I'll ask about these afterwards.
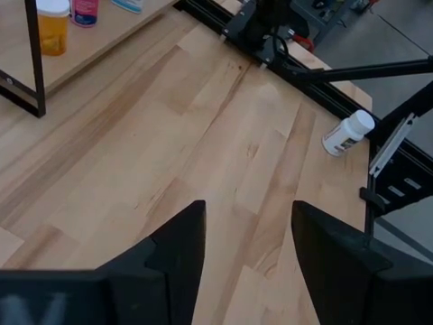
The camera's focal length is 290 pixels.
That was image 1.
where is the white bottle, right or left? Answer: right
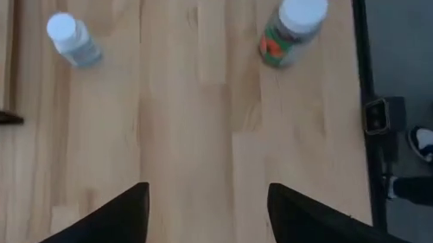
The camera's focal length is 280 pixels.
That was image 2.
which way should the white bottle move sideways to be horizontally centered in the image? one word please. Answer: right
